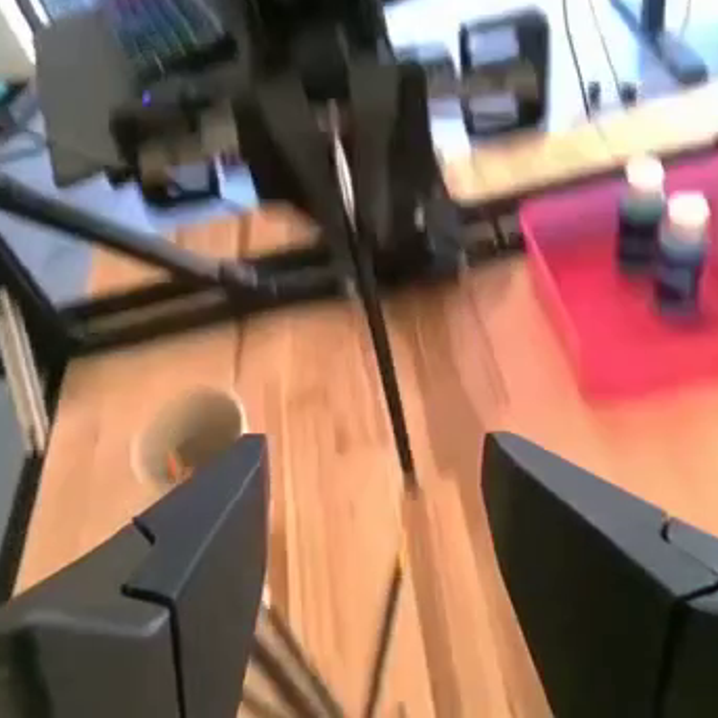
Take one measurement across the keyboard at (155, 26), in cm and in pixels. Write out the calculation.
True span ≈ 14.0 cm
Opposite edges: (119, 44), (206, 2)
Span in pixels = √((206 - 119)² + (44 - 2)²) = 97 px
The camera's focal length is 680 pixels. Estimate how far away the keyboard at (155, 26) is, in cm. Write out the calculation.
Distance from the camera = focal length × true span / span in pixels = 680 × 14.0 / 97 = 98.1 cm
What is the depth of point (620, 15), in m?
2.456
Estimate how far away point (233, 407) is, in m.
0.464
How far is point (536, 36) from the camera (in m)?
0.265
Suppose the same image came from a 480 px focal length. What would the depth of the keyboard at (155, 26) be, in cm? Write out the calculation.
Distance from the camera = focal length × true span / span in pixels = 480 × 14.0 / 97 = 69.3 cm
